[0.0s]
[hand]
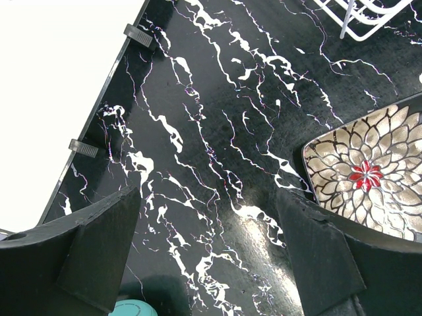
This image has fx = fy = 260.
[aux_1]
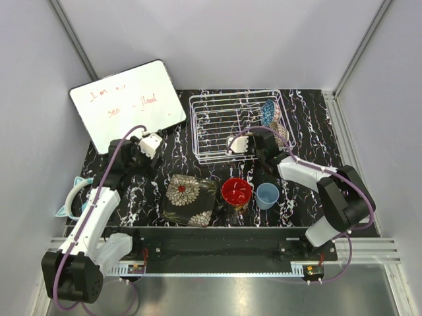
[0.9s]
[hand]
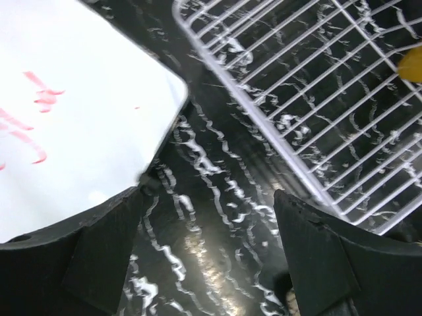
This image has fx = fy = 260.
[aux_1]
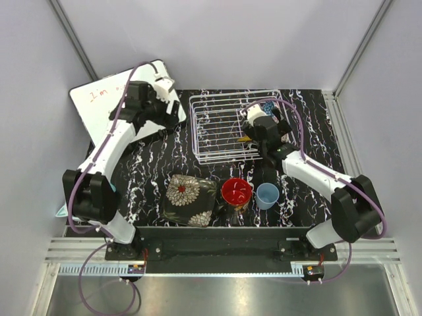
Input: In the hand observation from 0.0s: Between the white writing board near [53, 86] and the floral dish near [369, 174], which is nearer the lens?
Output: the floral dish
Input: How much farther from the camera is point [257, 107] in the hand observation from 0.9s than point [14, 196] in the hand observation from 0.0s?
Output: 7.4 cm
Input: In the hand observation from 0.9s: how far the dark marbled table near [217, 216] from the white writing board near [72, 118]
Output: 21.6 cm
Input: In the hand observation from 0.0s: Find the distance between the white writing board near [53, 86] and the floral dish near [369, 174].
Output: 34.1 cm
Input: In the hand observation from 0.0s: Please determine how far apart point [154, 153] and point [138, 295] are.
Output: 17.3 cm
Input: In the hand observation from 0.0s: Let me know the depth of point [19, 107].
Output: 27.7 cm
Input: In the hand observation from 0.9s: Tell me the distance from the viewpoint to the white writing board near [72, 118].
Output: 28.5 cm
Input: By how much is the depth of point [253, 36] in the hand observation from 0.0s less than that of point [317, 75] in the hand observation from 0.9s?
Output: 8.1 cm
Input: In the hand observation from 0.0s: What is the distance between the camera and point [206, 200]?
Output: 29.0 cm
